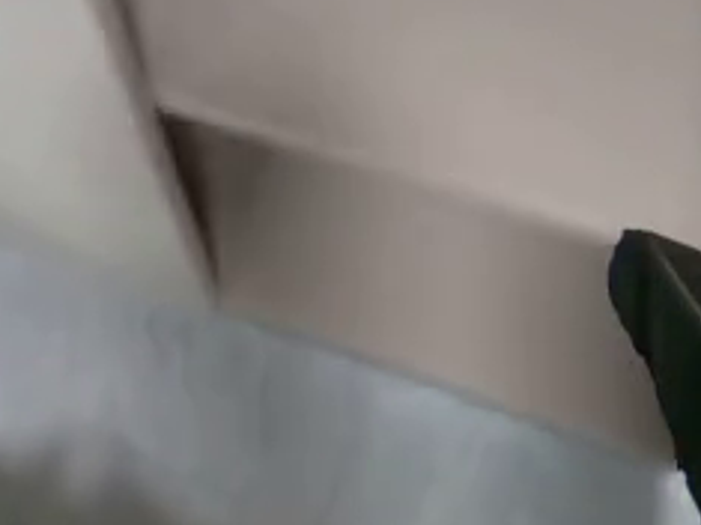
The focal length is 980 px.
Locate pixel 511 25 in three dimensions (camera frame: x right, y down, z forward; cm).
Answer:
(8.5, -12.9, 55.6)

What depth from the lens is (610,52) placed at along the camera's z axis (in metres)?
0.546

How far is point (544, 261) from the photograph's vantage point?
0.801 m

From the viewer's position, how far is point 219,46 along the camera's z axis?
554mm

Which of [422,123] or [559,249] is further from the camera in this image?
[559,249]

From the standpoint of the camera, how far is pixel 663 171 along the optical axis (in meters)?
0.524

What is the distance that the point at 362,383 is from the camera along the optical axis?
2.935 ft

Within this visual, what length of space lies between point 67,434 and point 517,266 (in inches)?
17.04

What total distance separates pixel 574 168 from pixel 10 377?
60.7 cm

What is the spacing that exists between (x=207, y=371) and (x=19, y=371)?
0.612ft

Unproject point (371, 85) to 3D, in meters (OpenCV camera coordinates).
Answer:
(0.010, -0.097, 0.544)

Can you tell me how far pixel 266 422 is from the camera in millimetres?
887

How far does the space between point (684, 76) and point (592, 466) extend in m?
0.426

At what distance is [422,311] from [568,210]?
28.7cm

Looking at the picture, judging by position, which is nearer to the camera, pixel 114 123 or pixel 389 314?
pixel 114 123

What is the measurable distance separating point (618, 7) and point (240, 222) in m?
0.368

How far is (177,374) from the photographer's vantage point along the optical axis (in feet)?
2.973

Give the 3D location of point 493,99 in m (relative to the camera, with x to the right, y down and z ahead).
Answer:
(0.073, -0.086, 0.540)

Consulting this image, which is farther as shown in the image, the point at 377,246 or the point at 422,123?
the point at 377,246

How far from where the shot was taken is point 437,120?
0.537 meters

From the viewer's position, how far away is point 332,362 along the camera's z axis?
0.902 m
